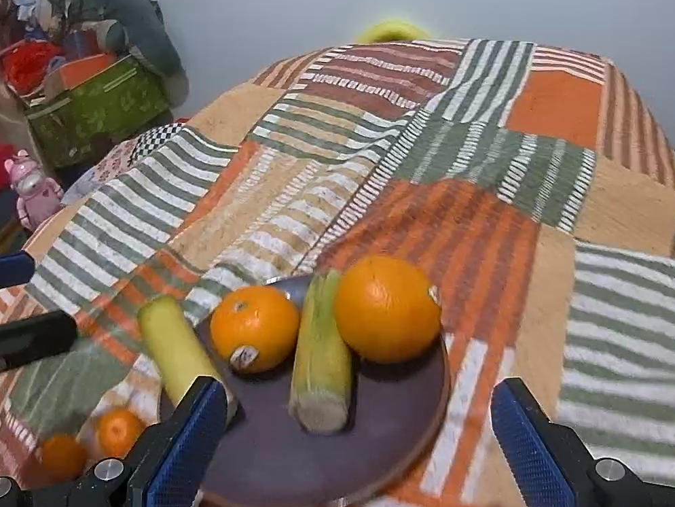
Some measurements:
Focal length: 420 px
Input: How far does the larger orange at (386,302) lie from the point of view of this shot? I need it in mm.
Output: 236 millimetres
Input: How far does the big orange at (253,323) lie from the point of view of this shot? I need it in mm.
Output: 263 millimetres
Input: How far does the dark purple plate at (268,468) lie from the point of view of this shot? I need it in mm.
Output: 226 millimetres
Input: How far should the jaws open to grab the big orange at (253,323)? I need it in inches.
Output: 2.3 inches
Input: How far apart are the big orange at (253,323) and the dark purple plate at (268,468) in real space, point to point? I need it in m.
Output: 0.092 metres
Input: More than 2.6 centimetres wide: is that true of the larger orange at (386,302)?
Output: Yes
